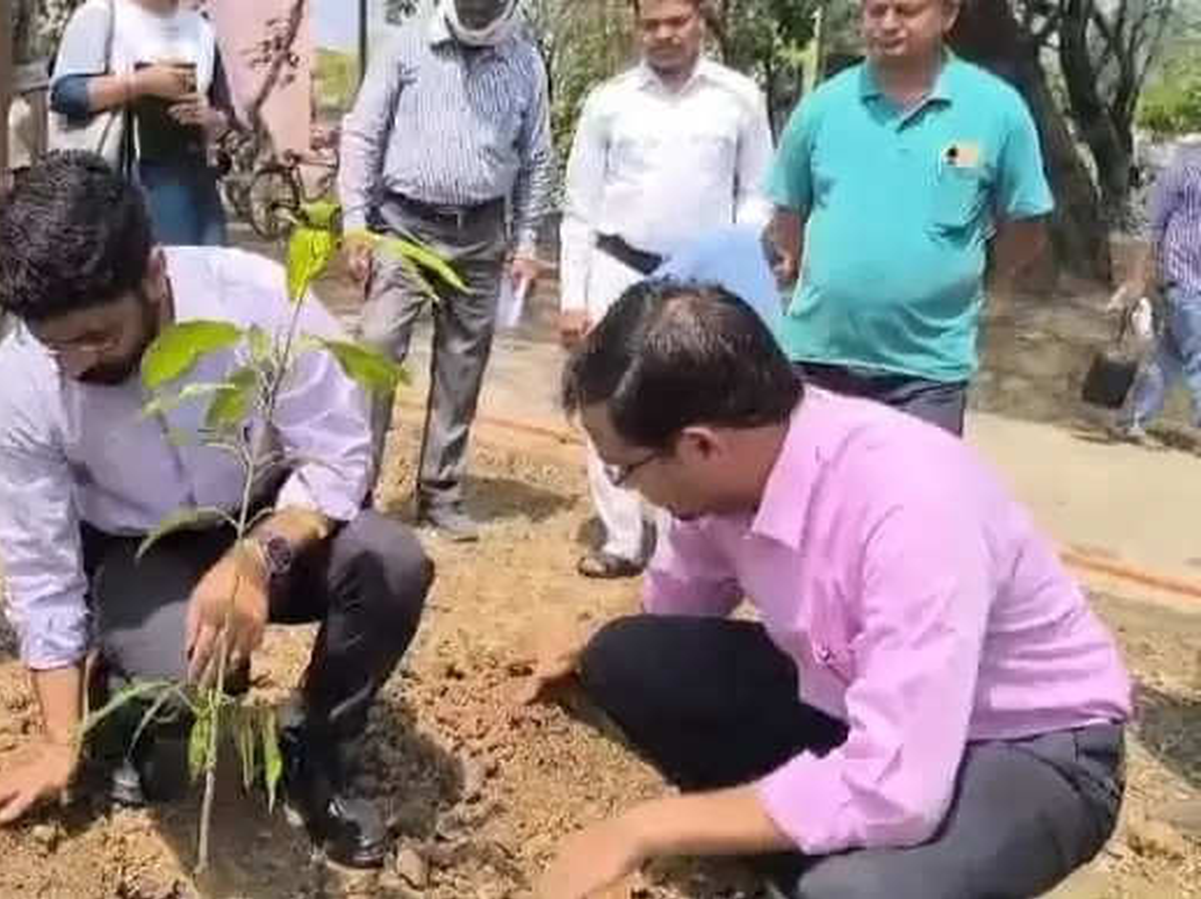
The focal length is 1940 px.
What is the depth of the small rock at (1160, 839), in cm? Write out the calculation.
Edge pixels: (1123, 833), (1190, 846)
Real size ≈ 11.4 cm
Size in the image = √((1190 − 1123)² + (846 − 833)²) = 68 px
Distance = focal length × real size / size in the image = 1940 × 11.4 / 68 = 325.2 cm
